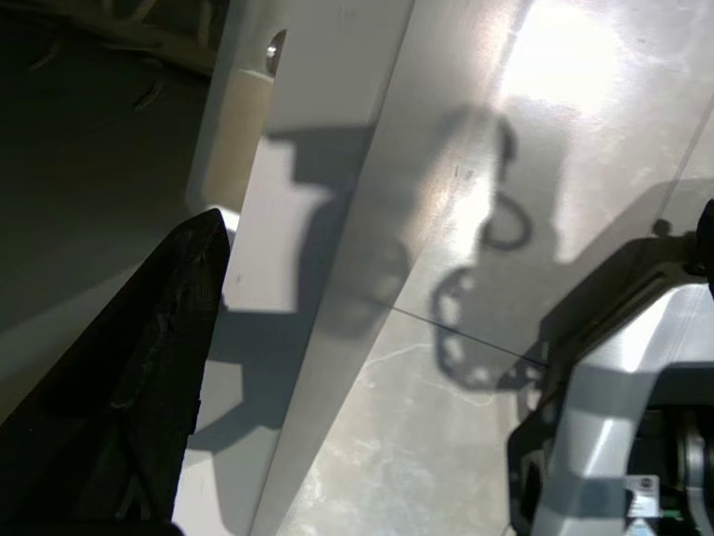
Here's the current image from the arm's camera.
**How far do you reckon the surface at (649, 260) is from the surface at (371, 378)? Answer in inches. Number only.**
19.4

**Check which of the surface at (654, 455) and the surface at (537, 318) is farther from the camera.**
surface at (537, 318)

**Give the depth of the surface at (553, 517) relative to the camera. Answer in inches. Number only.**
28.3

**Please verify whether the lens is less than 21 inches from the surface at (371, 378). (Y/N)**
N

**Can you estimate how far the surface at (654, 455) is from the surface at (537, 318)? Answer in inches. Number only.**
11.8

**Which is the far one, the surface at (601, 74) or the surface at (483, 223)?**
surface at (483, 223)

